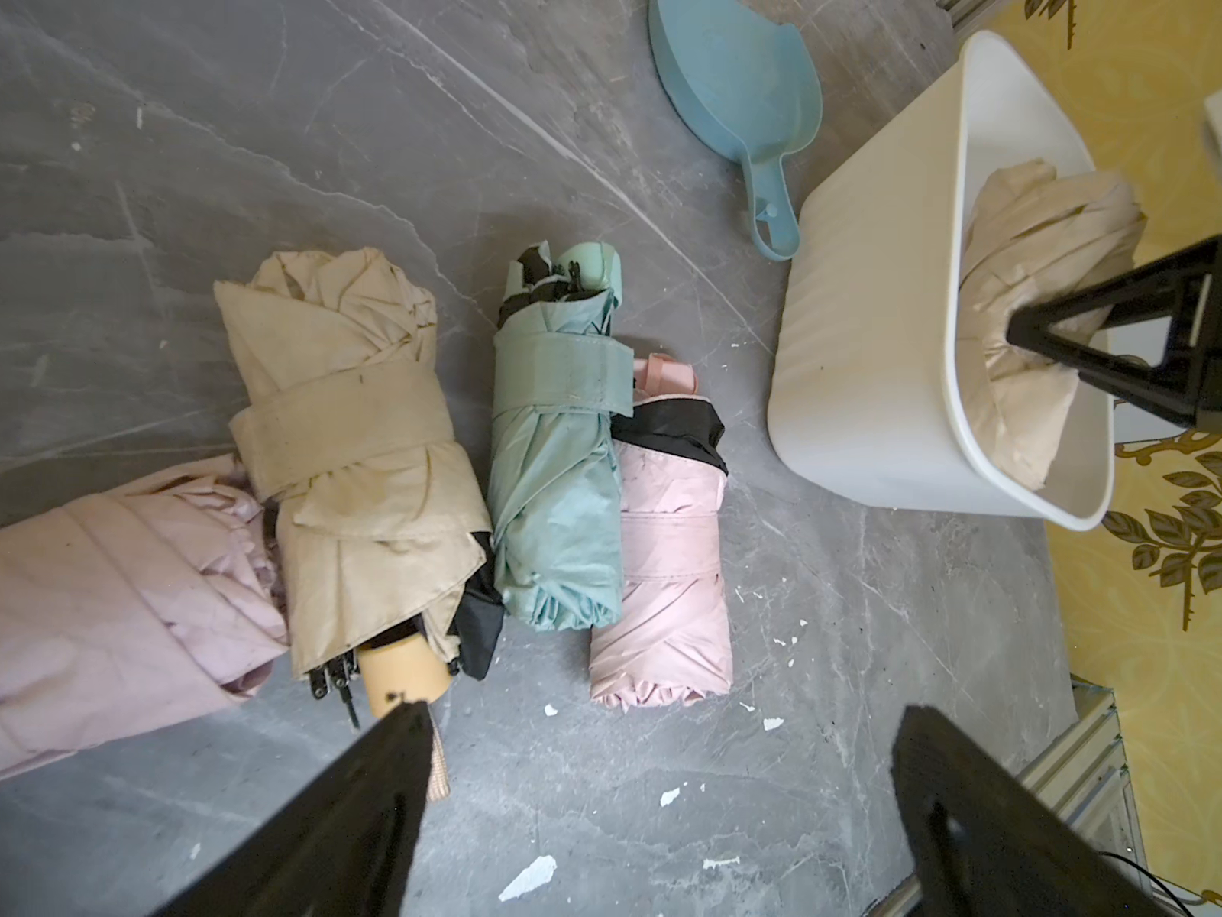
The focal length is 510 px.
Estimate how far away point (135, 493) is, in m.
0.165
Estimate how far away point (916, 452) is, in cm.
24.5
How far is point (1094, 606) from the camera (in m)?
0.552
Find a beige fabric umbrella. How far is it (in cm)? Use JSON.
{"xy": [344, 434], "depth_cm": 17.5}
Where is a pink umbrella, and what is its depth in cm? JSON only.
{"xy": [661, 657], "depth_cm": 23.3}
